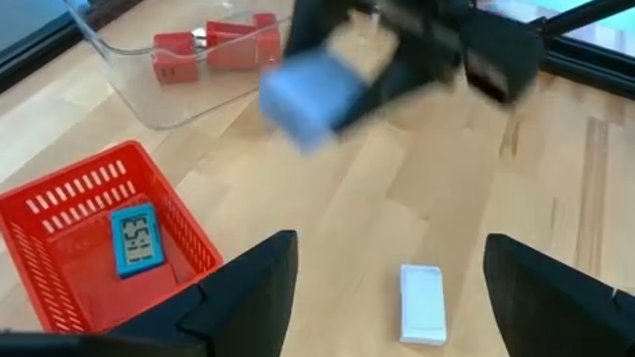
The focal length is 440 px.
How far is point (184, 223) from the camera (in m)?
0.340
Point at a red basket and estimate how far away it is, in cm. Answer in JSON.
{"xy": [51, 215], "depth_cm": 35.6}
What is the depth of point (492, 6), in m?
0.689
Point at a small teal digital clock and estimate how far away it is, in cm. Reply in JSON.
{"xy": [137, 246], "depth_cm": 35.7}
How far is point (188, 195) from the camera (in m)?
0.413
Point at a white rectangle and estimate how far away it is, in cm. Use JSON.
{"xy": [420, 279], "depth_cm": 36.5}
